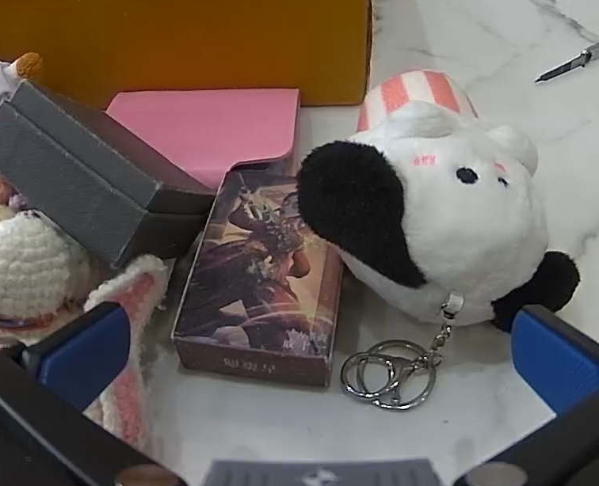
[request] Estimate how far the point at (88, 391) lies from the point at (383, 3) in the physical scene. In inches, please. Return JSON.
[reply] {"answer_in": 14.5}
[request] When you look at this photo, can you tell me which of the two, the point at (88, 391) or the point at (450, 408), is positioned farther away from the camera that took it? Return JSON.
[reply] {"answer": "point at (450, 408)"}
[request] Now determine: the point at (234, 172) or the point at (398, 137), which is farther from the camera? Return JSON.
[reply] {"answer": "point at (234, 172)"}
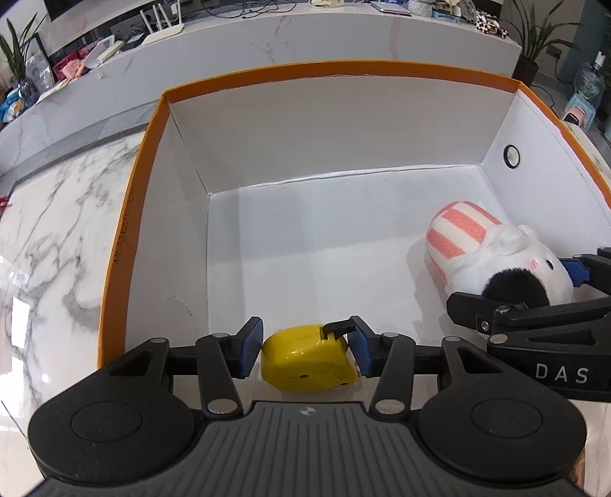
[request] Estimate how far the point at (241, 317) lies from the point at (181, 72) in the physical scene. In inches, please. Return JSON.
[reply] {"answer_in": 51.0}
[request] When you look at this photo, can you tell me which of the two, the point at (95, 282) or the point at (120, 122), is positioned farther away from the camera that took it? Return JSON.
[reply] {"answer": "point at (120, 122)"}
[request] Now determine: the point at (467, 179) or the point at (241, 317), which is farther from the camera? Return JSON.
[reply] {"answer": "point at (467, 179)"}
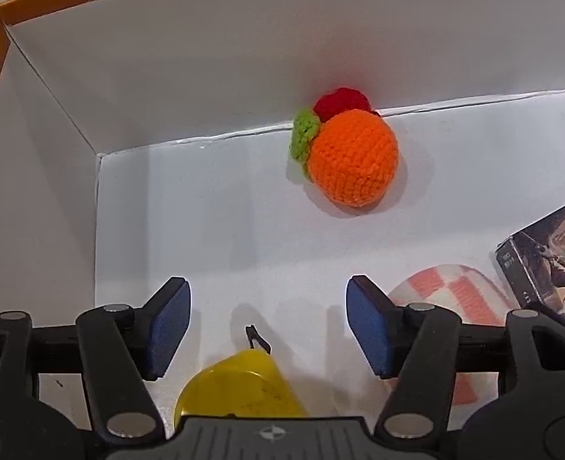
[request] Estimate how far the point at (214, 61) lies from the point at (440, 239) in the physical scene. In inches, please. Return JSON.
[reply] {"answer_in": 5.2}
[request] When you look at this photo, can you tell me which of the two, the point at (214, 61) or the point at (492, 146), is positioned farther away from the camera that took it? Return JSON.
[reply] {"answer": "point at (492, 146)"}
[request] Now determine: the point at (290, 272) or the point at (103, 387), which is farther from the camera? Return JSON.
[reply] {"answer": "point at (290, 272)"}
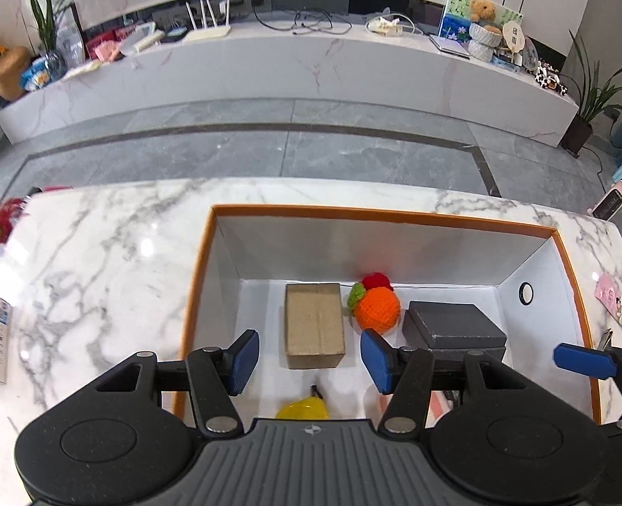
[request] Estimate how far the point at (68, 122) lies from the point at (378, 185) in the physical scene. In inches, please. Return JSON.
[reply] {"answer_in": 71.1}
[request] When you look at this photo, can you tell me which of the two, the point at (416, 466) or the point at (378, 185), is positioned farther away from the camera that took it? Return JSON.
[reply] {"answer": "point at (378, 185)"}
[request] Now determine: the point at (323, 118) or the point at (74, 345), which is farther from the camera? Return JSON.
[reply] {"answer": "point at (323, 118)"}
